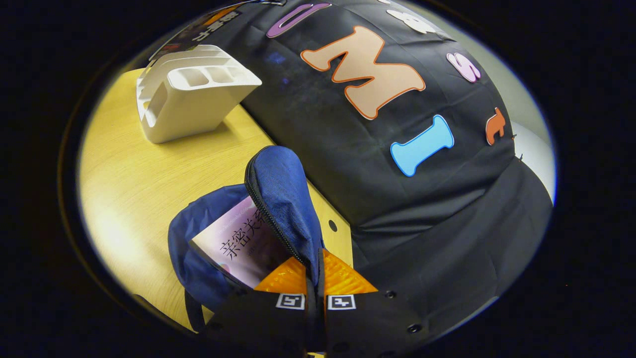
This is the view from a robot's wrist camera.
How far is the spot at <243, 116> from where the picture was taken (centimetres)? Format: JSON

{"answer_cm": 49.1}

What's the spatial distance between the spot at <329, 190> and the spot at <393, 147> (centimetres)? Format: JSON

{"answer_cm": 31.3}

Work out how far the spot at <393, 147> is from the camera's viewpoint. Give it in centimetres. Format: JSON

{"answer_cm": 50.6}

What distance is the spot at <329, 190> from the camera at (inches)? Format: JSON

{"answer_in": 25.2}

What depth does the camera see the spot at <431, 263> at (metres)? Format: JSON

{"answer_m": 0.550}

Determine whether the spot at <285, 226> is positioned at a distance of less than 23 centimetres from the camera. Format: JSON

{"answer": true}

